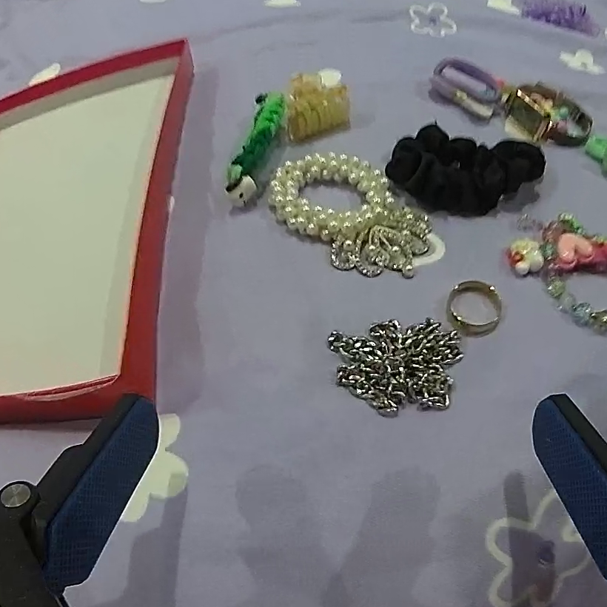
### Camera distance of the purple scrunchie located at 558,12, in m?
Somewhere near 0.370 meters.

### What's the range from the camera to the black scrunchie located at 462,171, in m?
About 0.227 meters.

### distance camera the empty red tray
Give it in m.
Close to 0.216 meters.

